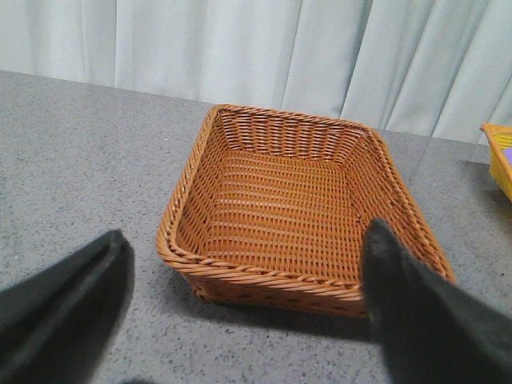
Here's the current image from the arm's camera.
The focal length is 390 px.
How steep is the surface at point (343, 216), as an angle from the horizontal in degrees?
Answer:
0
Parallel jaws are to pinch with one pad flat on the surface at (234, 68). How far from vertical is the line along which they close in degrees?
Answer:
88
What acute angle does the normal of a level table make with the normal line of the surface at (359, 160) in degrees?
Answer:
67
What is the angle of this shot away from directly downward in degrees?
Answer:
58
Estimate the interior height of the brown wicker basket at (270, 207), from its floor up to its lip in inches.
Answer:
2.2
